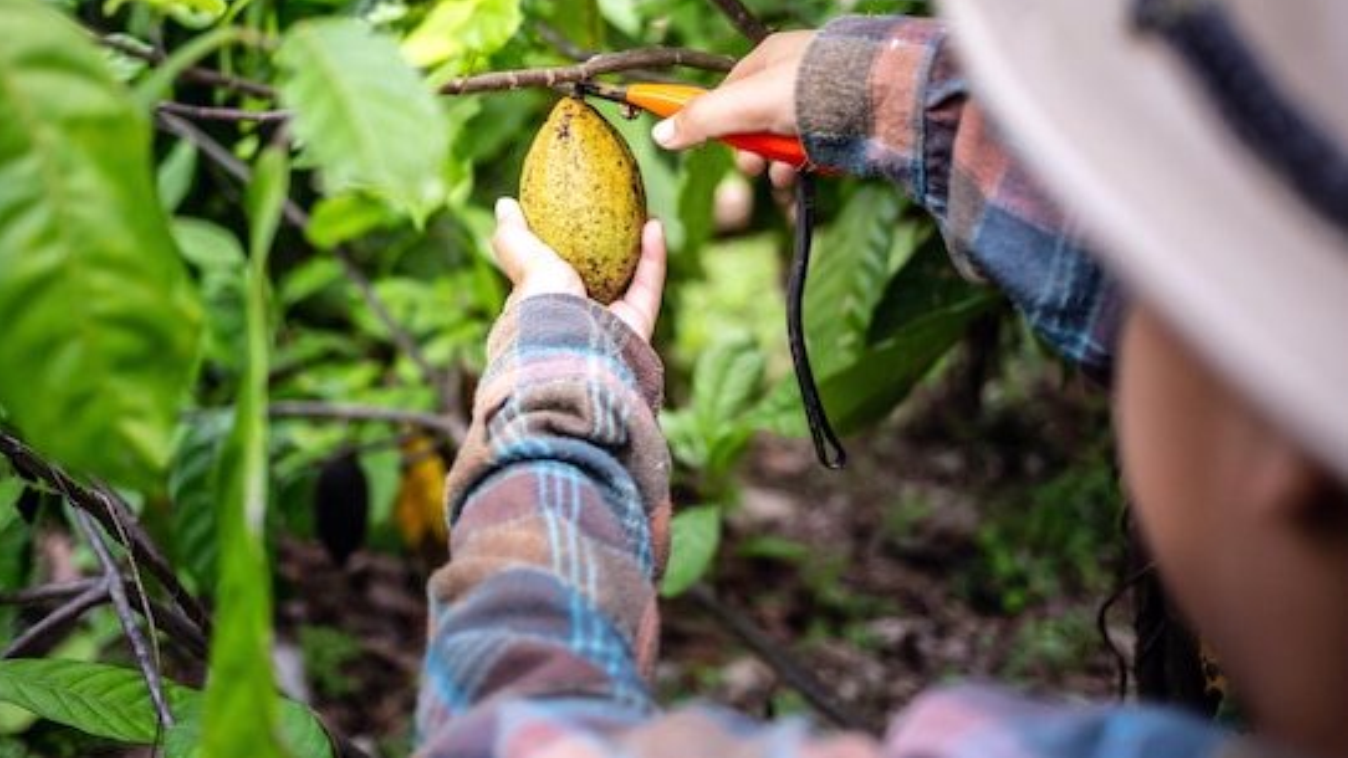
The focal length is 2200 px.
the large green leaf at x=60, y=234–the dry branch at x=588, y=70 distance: 48 centimetres
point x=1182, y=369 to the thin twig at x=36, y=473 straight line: 87 centimetres
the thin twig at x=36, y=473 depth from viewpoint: 157 centimetres
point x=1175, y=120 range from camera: 98 centimetres
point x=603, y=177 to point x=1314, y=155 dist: 60 centimetres
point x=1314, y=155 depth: 95 centimetres
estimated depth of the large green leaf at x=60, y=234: 106 centimetres
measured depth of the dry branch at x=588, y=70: 144 centimetres
